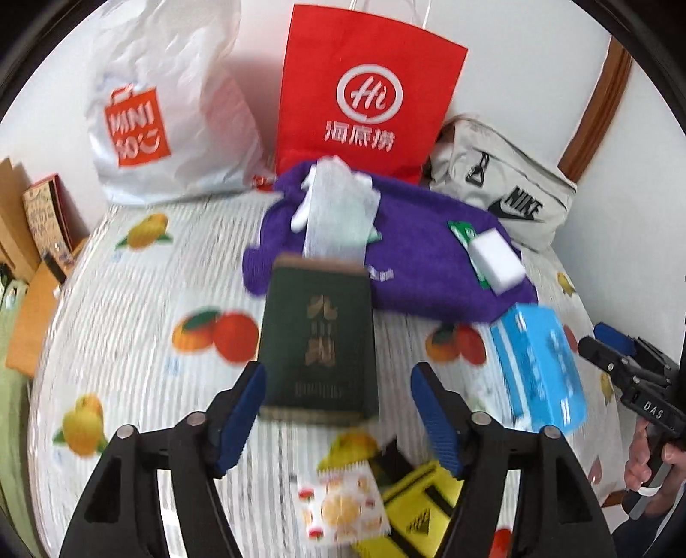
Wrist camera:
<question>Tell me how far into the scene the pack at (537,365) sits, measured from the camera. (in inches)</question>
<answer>Depth: 8.1 in.</answer>
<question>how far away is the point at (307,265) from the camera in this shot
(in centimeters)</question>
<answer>20.1 cm from the camera.</answer>
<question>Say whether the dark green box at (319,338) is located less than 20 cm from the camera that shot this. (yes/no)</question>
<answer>Yes.</answer>
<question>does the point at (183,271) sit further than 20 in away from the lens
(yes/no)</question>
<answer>No.</answer>
